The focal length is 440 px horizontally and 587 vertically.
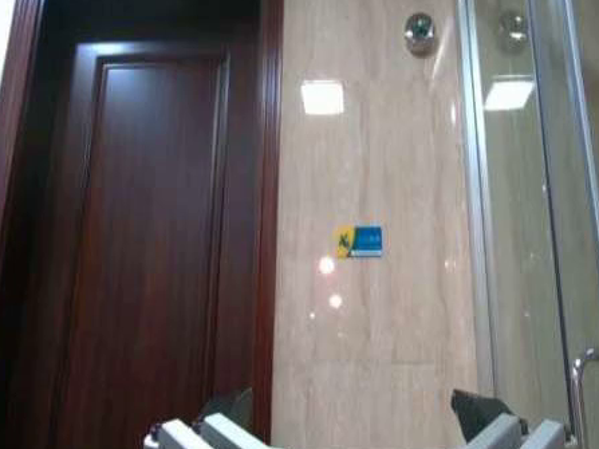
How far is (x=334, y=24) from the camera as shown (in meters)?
1.293

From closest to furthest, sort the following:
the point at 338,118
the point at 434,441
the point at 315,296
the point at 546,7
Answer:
1. the point at 546,7
2. the point at 434,441
3. the point at 315,296
4. the point at 338,118

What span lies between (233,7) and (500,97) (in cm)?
82.2

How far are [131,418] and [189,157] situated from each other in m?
0.571

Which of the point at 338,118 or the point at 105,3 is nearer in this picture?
the point at 338,118

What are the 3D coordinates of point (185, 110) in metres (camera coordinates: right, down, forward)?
(-0.341, -0.258, 1.379)

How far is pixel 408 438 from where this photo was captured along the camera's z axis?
38.20 inches

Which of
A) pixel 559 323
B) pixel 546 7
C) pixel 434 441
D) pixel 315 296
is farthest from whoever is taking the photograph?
pixel 315 296

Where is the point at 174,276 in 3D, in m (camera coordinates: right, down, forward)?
(-0.343, 0.111, 1.246)

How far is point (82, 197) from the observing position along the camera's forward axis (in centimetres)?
134.3

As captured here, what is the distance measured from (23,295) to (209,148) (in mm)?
600

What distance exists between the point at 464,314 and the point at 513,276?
153mm

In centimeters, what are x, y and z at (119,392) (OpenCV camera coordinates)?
(-47.4, 33.6, 118.2)

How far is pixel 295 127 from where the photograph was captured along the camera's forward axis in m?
1.216

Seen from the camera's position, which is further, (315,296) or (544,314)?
(315,296)

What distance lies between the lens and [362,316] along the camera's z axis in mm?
1047

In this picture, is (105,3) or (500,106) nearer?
(500,106)

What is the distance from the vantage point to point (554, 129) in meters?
0.726

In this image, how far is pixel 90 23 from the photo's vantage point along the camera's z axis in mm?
1478

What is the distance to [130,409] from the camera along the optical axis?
116.6 centimetres

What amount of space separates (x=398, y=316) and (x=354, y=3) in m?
0.710

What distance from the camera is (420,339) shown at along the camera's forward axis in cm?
102.1

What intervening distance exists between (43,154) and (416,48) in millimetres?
1120
